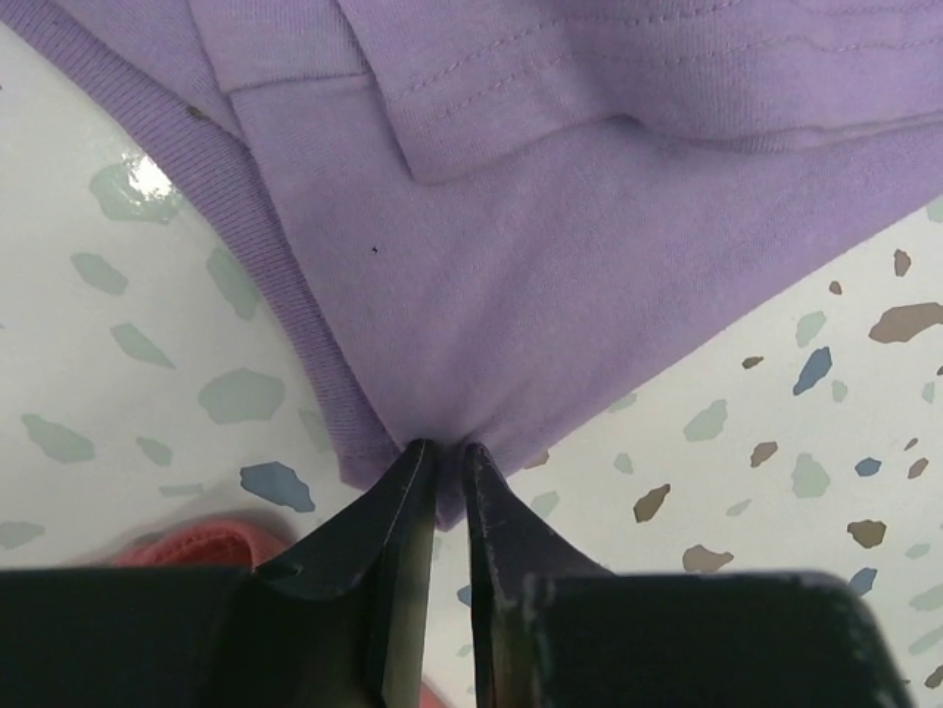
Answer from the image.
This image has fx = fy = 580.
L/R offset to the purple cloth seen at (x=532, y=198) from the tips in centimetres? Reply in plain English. Should be 2.0 centimetres to the right.
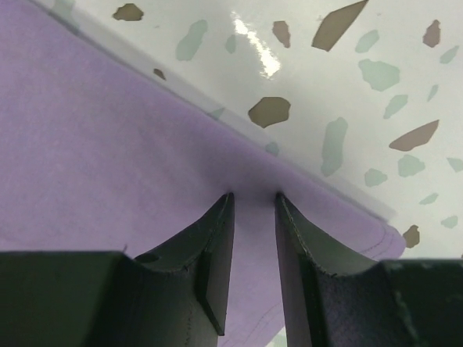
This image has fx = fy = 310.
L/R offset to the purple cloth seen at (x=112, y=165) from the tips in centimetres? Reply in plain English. Should be 6.3 centimetres to the left.
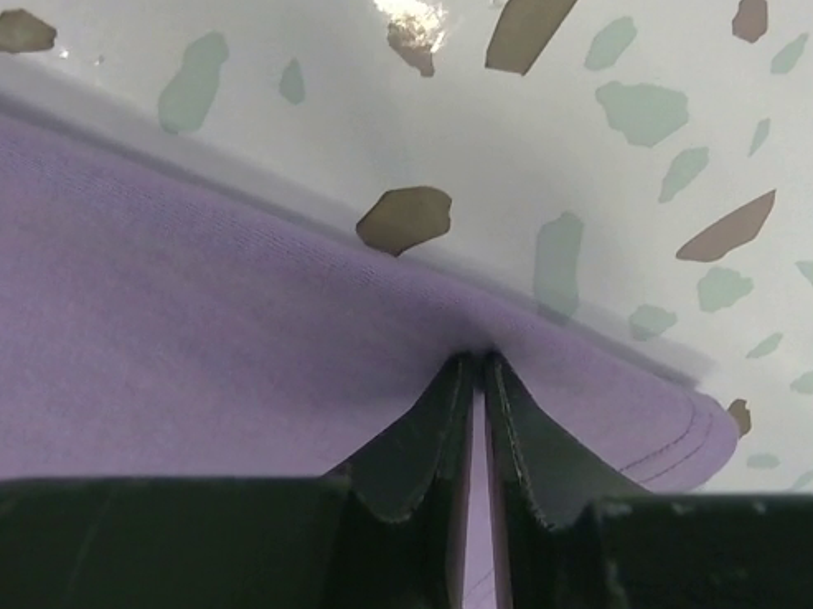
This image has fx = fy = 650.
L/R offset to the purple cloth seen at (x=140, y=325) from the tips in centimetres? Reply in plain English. Should be 6.2 centimetres to the left.
